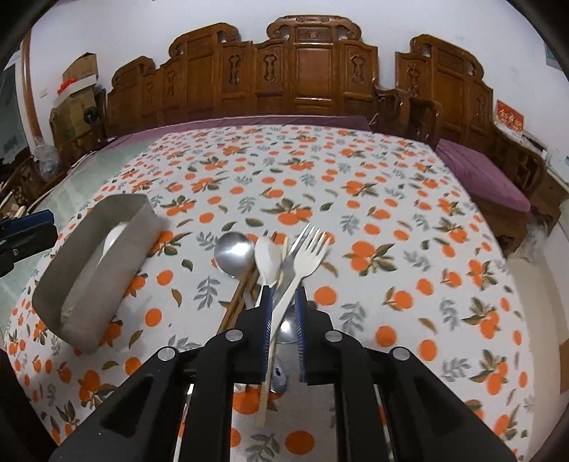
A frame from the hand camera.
Of the spot at (x=208, y=126) and the spot at (x=169, y=256), which one is farther from the camera?
Answer:
The spot at (x=208, y=126)
I'd like the distance from the camera to the spot at (x=238, y=254).
Answer:
~0.21 metres
Which one's nearer, the spot at (x=343, y=337) or the spot at (x=234, y=88)?
Answer:
The spot at (x=343, y=337)
Find the distance between the spot at (x=311, y=372) and the camera.
Answer:
~0.07 metres
What is the Euclidean distance between the spot at (x=311, y=372) and the spot at (x=234, y=88)?
Answer:
~1.39 metres
